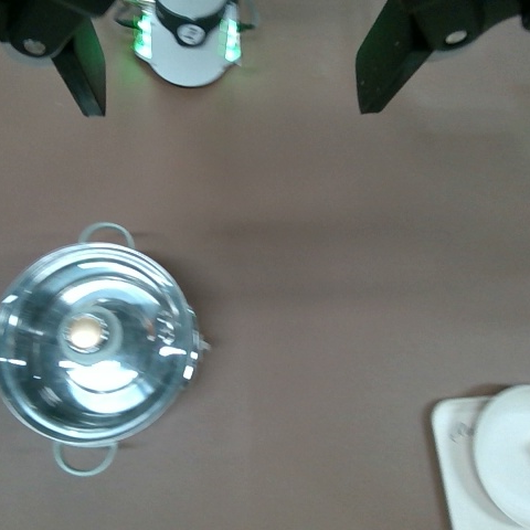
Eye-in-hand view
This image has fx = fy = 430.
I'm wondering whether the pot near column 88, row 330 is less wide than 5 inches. No
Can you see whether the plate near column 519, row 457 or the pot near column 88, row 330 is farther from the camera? The plate
